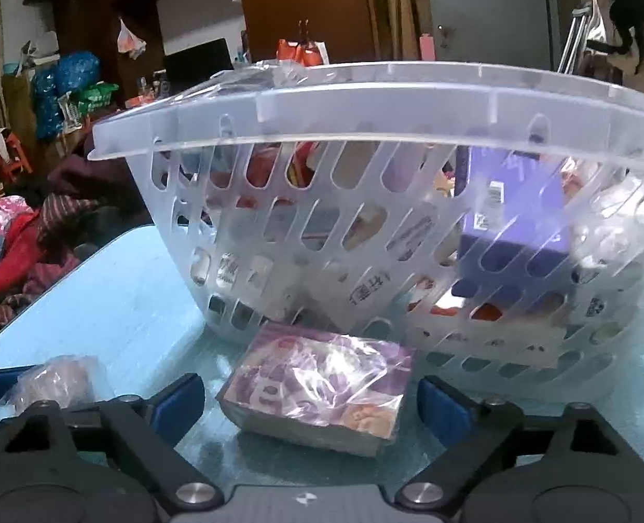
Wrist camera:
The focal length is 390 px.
Operator: I'd like the distance from the camera to the spot at x=40, y=46.
Robot: 2355 mm
Operator: I'd like the distance from the camera to the purple wrapped box located at x=317, y=390.
Robot: 126 mm
Operator: I'd like the distance from the camera to the spot at x=113, y=183.
Robot: 819 mm
Operator: I'd like the distance from the camera to the spot at x=403, y=176.
Robot: 131 mm
